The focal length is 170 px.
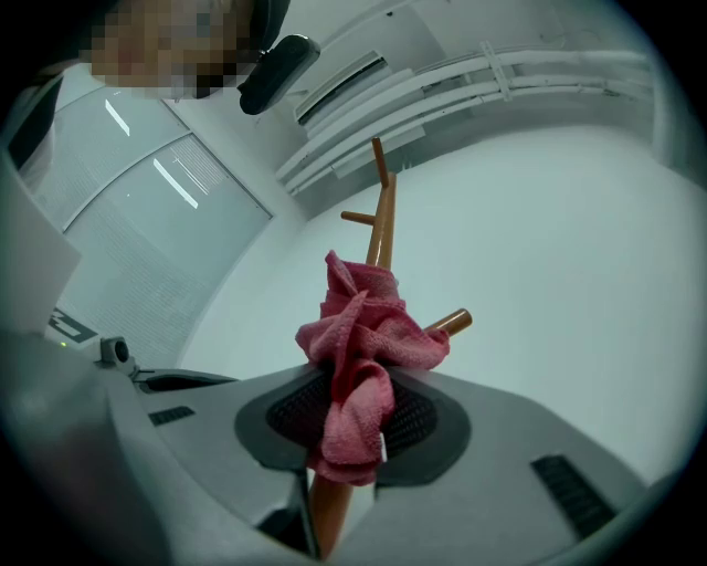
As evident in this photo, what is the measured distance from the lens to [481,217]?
420 millimetres

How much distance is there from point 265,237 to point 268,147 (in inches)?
32.12

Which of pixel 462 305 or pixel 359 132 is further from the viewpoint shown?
pixel 359 132

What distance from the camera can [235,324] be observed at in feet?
2.846

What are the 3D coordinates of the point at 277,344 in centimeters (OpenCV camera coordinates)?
(-30.9, 23.5, 60.3)

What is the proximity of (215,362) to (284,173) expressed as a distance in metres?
1.397

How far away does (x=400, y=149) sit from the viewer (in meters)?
0.977

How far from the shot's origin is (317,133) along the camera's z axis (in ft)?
3.014

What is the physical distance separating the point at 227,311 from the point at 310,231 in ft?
2.528

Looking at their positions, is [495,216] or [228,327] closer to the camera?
[495,216]

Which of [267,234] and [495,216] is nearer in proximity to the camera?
[495,216]

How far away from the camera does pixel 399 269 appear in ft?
1.620

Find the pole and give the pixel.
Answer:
(380, 221)

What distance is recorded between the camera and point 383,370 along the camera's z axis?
89mm

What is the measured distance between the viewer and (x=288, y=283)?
33.55 inches

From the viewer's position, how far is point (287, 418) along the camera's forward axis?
0.203 feet

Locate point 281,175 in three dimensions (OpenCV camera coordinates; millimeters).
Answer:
(-611, -893, 1150)

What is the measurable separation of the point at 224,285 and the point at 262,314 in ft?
1.110
